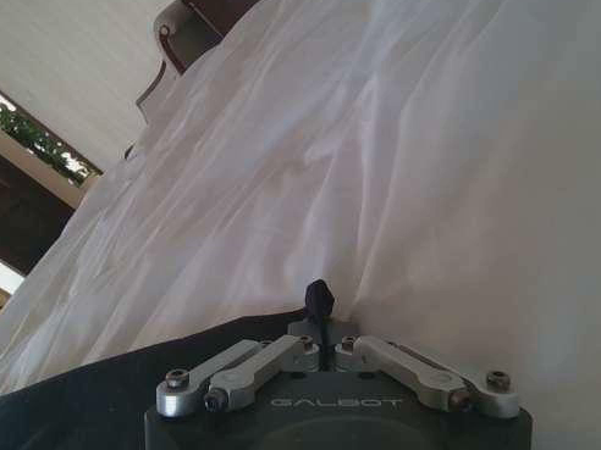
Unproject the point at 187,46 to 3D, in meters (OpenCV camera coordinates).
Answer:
(-0.709, -1.120, 2.981)

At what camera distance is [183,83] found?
1.428 meters

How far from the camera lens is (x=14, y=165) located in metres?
4.723

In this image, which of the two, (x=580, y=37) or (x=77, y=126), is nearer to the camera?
(x=580, y=37)

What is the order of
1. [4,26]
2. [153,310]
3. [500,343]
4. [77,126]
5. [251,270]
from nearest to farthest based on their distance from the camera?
[500,343]
[251,270]
[153,310]
[4,26]
[77,126]

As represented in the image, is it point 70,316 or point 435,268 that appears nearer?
point 435,268

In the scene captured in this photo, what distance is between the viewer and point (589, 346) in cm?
12.6

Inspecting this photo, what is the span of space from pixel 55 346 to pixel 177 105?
912 mm

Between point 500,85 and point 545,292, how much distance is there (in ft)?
0.334

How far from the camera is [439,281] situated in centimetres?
17.4

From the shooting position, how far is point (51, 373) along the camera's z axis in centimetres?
43.4

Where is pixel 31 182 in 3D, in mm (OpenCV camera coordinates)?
(-2723, -433, 4788)

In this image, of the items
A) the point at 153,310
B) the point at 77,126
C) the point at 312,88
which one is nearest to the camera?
the point at 153,310

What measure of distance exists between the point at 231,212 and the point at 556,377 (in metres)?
0.285

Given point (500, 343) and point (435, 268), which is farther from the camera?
point (435, 268)

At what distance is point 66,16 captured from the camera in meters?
3.576

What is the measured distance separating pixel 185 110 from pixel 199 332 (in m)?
0.719

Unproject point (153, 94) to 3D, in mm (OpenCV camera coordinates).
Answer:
(-1156, -1028, 3736)

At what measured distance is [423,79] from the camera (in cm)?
25.6

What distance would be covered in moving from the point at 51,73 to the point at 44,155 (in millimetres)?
1291

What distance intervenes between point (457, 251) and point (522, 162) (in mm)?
40

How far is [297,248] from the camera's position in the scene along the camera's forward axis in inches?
10.62

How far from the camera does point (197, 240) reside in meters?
0.388
